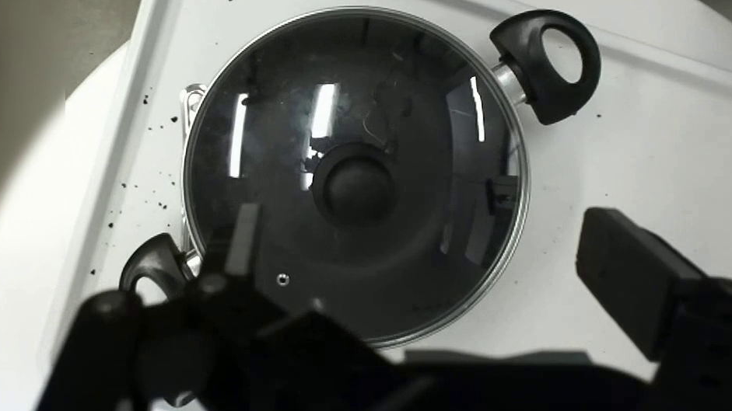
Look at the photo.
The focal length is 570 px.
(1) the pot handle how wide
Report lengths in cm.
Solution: My estimate is 5.8 cm.
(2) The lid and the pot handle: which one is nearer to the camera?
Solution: The pot handle, by the look of it.
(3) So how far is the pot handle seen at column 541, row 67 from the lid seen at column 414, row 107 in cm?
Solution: Around 10.4 cm.
